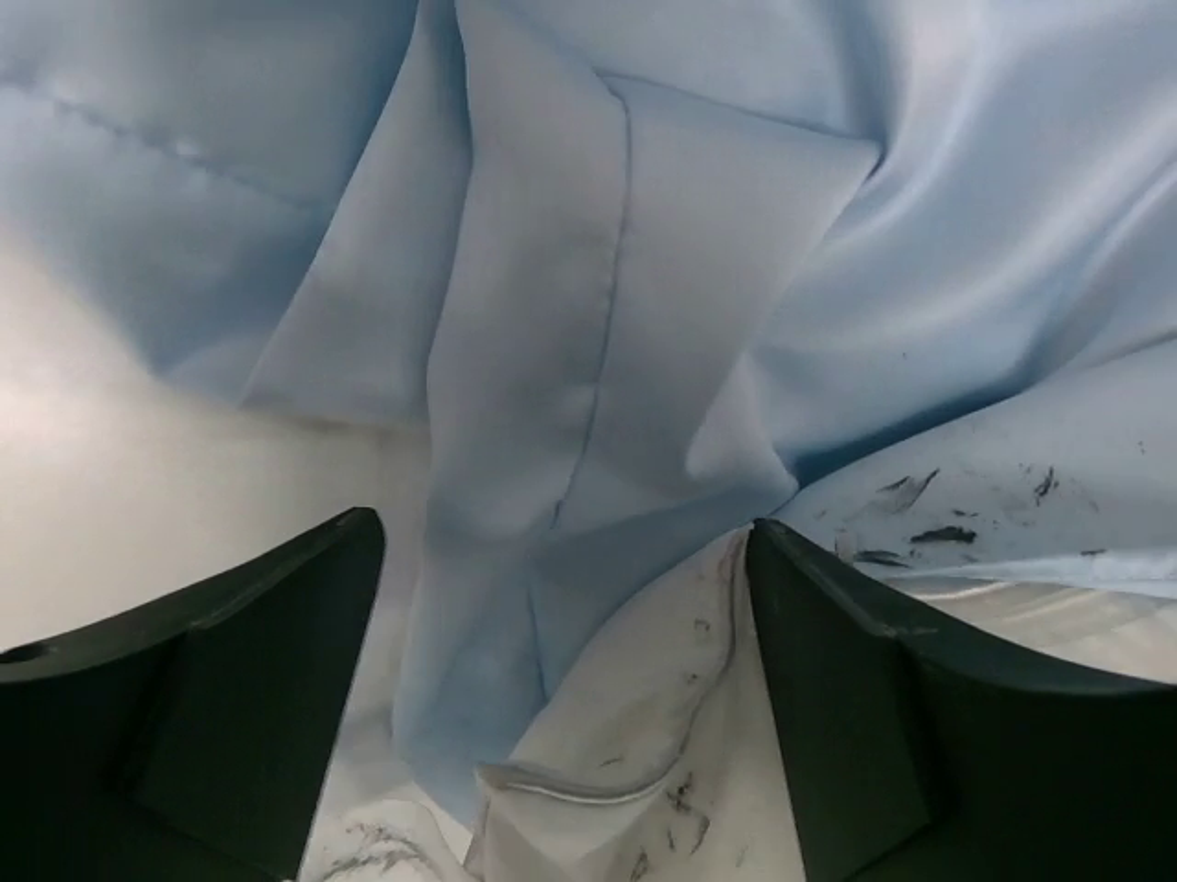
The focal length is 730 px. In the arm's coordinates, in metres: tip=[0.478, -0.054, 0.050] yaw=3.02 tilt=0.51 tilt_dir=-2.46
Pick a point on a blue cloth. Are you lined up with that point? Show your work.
Blue cloth: pixel (675, 256)
Going straight down, the gripper lands at: (554, 520)
Error right in the image: about 0.024 m
Error up in the image: about 0.054 m
Image right, in the arm's axes = (cos(yaw), sin(yaw)) = (cos(3.02), sin(3.02)) = (-0.993, 0.121)
Image up, in the arm's axes = (-sin(yaw), cos(yaw)) = (-0.121, -0.993)
Move = error right * image right + error up * image up = 0.024 * (-0.993, 0.121) + 0.054 * (-0.121, -0.993) = (-0.030, -0.051) m
Goal = tip + move = (0.478, -0.054) + (-0.030, -0.051) = (0.448, -0.105) m
Distance to move = sqrt((-0.030)^2 + (-0.051)^2) = 0.059 m
Lined up (within 0.02 m)? 0.059 >= 0.02, so no
